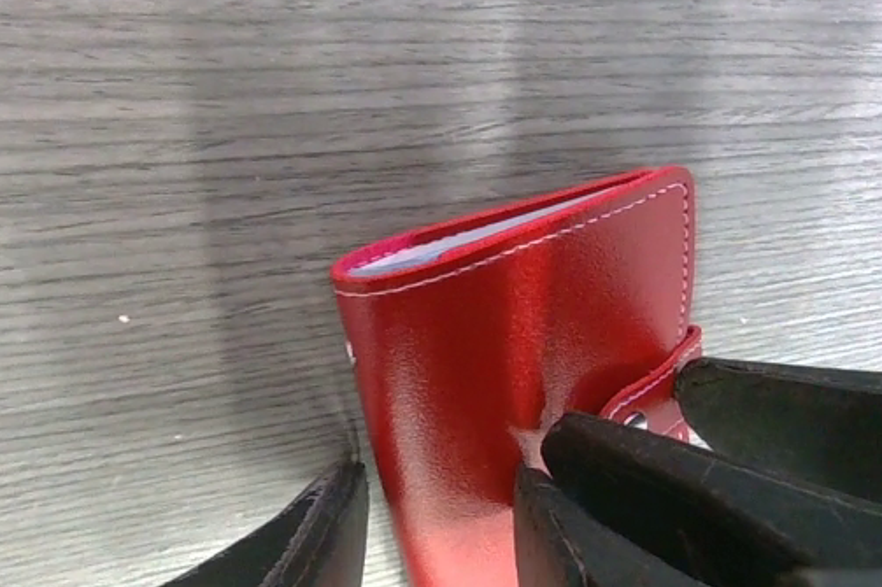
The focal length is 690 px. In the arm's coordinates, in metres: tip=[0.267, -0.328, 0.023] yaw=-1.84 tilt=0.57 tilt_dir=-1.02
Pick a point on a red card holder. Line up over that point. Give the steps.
Red card holder: pixel (493, 321)
Where the gripper would land: (435, 478)
Error right in the picture ≈ 0.010 m
Error up in the picture ≈ 0.037 m
Picture right, in the arm's axes = (cos(yaw), sin(yaw)) = (cos(-1.84), sin(-1.84)) = (-0.266, -0.964)
Picture up, in the arm's axes = (-sin(yaw), cos(yaw)) = (0.964, -0.266)
Move = error right × picture right + error up × picture up = 0.010 × (-0.266, -0.964) + 0.037 × (0.964, -0.266) = (0.033, -0.019) m
New position = tip + move = (0.267, -0.328) + (0.033, -0.019) = (0.300, -0.347) m
Length of the move = √(0.033² + (-0.019)²) = 0.038 m
Lined up before moving (within 0.02 m)? 0.038 ≥ 0.02, so no
